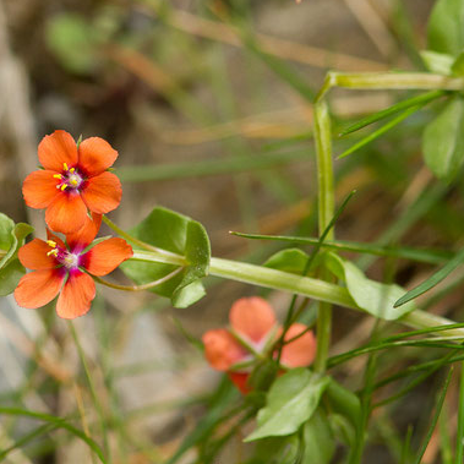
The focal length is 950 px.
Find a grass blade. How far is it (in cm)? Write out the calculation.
Location: (359, 246)
Edge pixels: (232, 232), (452, 256)
Size in pixels = √((452 - 232)² + (256 - 232)²) = 221 px
Physical size ≈ 3.3 cm
Distance from the camera = focal length × physical size / size in pixels = 950 × 3.3 / 221 = 14.2 cm
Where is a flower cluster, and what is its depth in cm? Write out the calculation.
Location: (71, 217)
Edge pixels: (59, 315), (81, 141)
Size in pixels = √((81 - 59)² + (315 - 141)²) = 175 px
Physical size ≈ 2.1 cm
Distance from the camera = focal length × physical size / size in pixels = 950 × 2.1 / 175 = 11.4 cm
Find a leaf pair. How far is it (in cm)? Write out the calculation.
Location: (351, 282)
Edge pixels: (279, 251), (411, 310)
Size in pixels = √((411 - 279)² + (310 - 251)²) = 145 px
Physical size ≈ 1.8 cm
Distance from the camera = focal length × physical size / size in pixels = 950 × 1.8 / 145 = 11.8 cm
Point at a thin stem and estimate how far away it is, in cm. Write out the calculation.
Location: (323, 218)
Edge pixels: (323, 101), (323, 370)
Size in pixels = 370 - 101 = 269 px
Physical size ≈ 3.5 cm
Distance from the camera = focal length × physical size / size in pixels = 950 × 3.5 / 269 = 12.4 cm
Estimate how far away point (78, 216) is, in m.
0.113
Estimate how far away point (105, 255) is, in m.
0.111
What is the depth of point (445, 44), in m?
0.140
